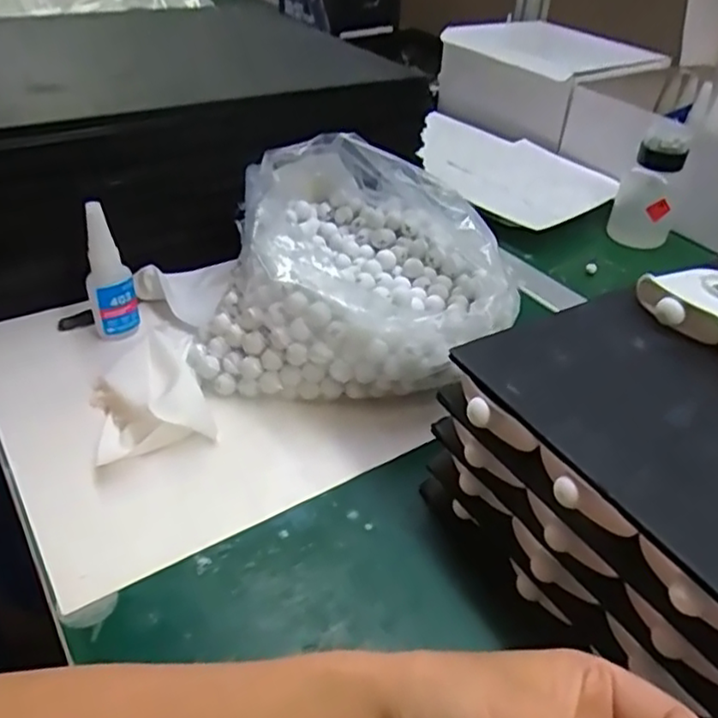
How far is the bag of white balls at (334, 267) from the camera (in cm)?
51.4
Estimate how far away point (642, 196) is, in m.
0.65
